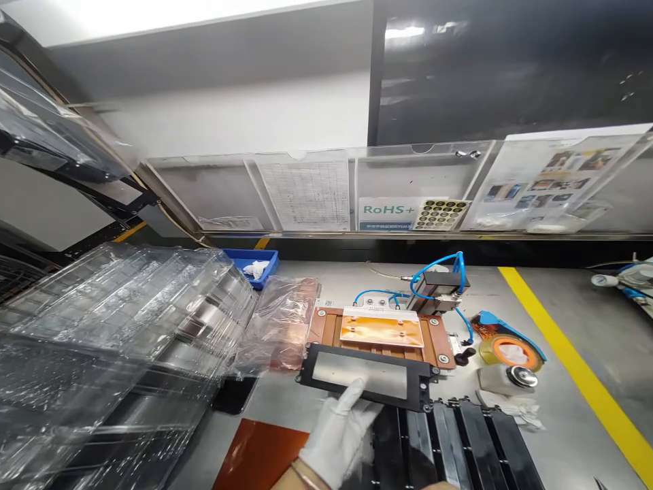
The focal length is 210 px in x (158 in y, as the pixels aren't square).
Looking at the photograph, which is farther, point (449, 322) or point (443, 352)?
point (449, 322)

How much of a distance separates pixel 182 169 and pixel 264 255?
1.319 ft

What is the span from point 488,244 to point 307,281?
163.1cm

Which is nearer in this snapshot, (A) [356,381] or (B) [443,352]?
(A) [356,381]

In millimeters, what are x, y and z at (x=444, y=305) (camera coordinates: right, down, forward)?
(260, 177, 470)

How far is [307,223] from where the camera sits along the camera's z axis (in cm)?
64.6

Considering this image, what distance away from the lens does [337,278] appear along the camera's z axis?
72.6 cm

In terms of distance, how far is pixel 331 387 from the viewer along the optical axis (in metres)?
0.342

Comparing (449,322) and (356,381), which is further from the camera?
(449,322)

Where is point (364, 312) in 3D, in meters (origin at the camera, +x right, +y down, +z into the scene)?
(0.089, 0.210, 0.503)

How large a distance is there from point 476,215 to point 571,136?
0.747ft

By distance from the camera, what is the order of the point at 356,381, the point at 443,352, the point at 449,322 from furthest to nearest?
the point at 449,322, the point at 443,352, the point at 356,381

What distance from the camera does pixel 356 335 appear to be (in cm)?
45.4

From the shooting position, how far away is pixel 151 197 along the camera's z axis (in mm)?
561

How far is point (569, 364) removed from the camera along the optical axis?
0.485 m

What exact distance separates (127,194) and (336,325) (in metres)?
0.625

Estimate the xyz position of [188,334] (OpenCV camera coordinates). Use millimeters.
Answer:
(-256, 221, 400)

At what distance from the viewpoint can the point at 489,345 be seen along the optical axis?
0.497 meters

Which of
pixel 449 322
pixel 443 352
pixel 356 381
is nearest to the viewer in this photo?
pixel 356 381

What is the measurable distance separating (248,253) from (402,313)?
57.6 cm

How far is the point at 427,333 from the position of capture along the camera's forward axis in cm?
47.2

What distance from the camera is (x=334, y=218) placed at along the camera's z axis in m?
0.608

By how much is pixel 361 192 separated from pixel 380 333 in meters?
0.431
